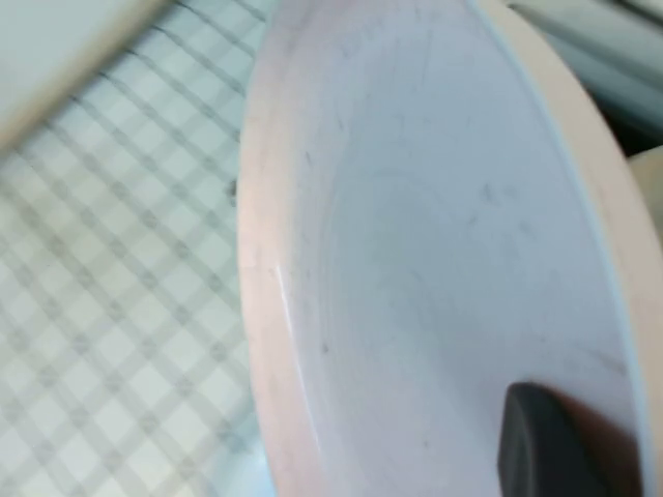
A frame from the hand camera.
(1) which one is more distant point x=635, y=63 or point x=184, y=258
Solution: Point x=184, y=258.
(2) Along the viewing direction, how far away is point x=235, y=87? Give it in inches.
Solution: 23.6 in.
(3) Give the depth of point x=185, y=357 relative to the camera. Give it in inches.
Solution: 19.3 in.
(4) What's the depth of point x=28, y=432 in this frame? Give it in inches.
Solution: 19.3 in.
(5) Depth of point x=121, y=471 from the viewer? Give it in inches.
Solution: 18.2 in.
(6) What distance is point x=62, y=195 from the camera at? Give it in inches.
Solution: 23.1 in.
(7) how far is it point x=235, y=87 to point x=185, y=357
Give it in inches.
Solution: 10.5 in.
